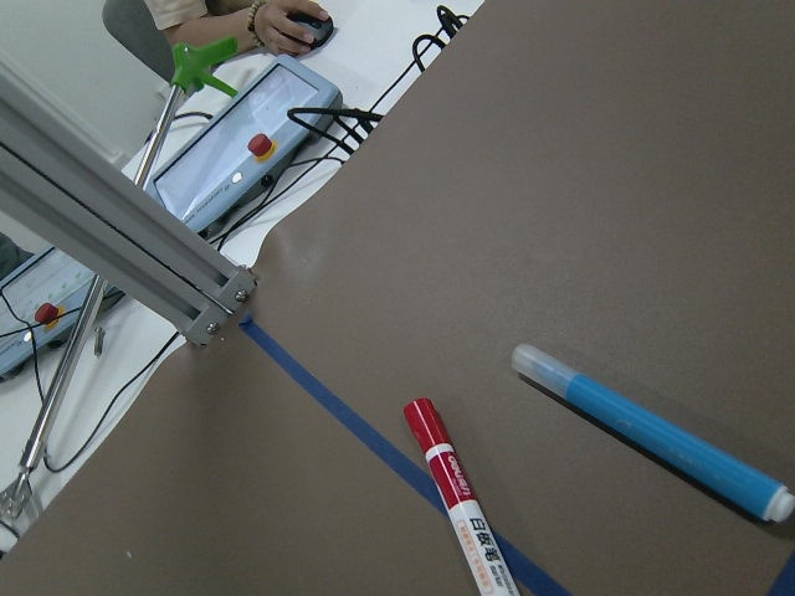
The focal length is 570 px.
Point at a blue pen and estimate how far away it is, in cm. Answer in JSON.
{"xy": [733, 478], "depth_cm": 22.3}
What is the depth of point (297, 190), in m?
0.710
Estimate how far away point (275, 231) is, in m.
0.475
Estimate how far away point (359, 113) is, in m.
0.545
